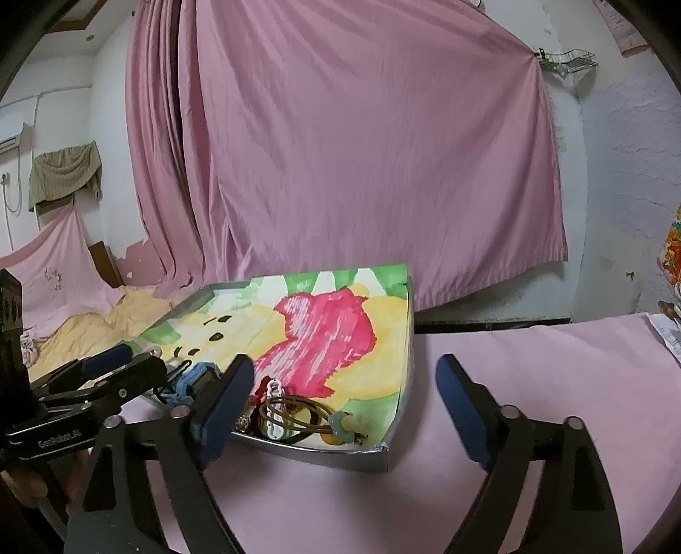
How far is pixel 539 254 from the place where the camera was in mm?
836

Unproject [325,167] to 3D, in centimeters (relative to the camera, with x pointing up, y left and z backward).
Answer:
(43.9, 6.2, -89.2)

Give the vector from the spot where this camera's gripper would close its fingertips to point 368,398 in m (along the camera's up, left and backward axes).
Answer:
(-0.052, -0.020, -0.068)

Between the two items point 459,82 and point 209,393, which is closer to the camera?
point 209,393

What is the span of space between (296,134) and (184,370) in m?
0.924

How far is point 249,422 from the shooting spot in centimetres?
18.1

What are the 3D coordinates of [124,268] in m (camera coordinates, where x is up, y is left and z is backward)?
(0.172, 1.996, -1.779)

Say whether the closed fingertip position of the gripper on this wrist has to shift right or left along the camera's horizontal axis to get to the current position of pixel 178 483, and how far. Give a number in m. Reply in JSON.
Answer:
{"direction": "left", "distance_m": 0.040}

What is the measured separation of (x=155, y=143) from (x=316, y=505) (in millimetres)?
1629

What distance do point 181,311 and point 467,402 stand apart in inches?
16.63

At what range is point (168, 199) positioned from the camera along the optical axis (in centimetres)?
119.3

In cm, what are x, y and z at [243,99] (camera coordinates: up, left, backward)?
(76.0, 40.4, -80.6)

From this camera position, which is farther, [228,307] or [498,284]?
[498,284]

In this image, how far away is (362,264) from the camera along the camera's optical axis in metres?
0.985

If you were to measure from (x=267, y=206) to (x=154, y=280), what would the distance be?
1.431 m

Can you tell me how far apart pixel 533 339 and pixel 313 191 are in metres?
0.880

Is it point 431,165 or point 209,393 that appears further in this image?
point 431,165

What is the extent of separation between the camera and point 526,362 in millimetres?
192

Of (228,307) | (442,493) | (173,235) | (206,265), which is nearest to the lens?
(442,493)

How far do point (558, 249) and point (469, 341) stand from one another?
95.9cm

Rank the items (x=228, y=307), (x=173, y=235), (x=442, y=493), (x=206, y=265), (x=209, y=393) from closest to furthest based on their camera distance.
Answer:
1. (x=209, y=393)
2. (x=442, y=493)
3. (x=228, y=307)
4. (x=206, y=265)
5. (x=173, y=235)

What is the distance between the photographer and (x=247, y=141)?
875mm

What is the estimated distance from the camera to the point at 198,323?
14.19 inches

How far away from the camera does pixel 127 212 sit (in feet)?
4.798

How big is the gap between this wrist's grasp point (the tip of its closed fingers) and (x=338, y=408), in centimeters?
8.8

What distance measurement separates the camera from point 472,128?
2.349ft

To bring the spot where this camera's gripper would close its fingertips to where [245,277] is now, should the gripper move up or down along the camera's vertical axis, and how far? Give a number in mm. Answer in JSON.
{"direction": "up", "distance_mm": 71}
